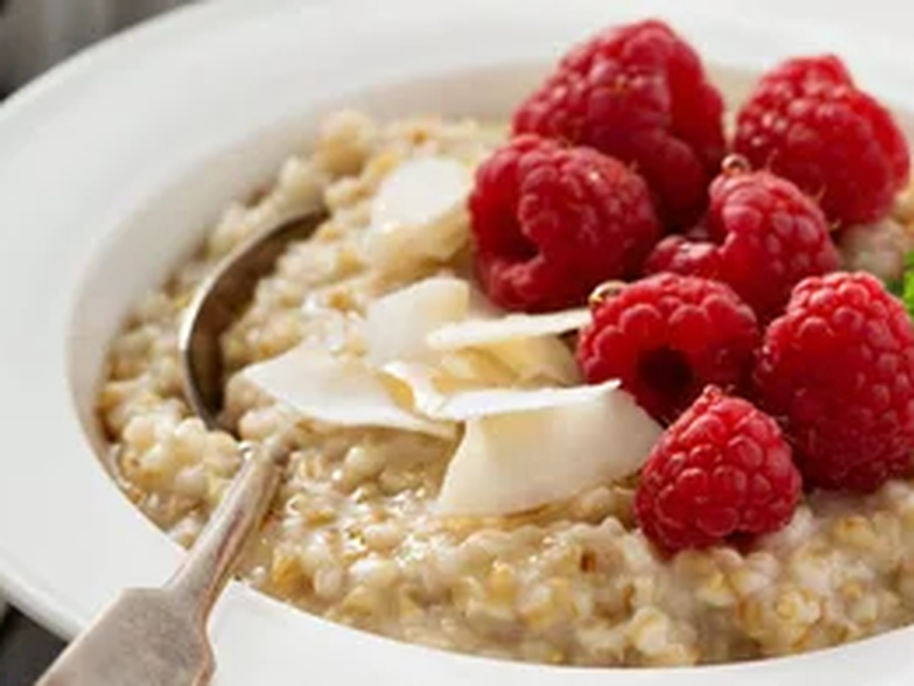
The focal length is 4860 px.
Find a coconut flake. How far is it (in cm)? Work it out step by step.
Pixel: (548, 453)
Edge pixels: (439, 495), (649, 418)
Size in pixels = √((649 − 439)² + (495 − 418)²) = 224 px
Actual size ≈ 2.9 cm
Distance from the camera = focal length × actual size / size in pixels = 4860 × 2.9 / 224 = 62.9 cm
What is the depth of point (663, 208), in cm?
67.8
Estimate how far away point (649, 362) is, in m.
0.639
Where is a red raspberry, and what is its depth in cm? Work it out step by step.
Pixel: (639, 113)
Edge pixels: (562, 61), (719, 166)
Size in pixels = √((719 − 562)² + (166 − 61)²) = 189 px
Actual size ≈ 2.6 cm
Distance from the camera = focal length × actual size / size in pixels = 4860 × 2.6 / 189 = 66.9 cm
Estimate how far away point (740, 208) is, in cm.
65.1
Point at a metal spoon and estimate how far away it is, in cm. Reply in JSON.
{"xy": [166, 624], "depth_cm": 59.3}
